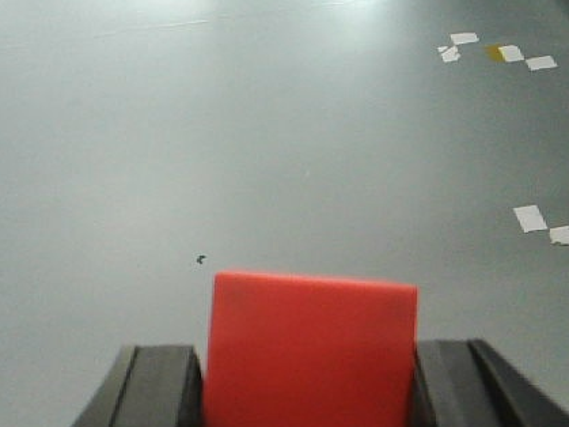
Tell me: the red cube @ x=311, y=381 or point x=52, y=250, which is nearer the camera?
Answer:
That would be the red cube @ x=311, y=381.
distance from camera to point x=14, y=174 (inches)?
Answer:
That's 63.5 inches.
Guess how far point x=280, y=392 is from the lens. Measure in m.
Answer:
Its depth is about 0.112 meters.
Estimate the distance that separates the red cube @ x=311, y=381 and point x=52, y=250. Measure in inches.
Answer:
About 55.9 inches, straight-line.
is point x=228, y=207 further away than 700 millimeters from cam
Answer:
Yes.
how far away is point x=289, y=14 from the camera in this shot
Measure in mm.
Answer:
1942 millimeters from the camera.
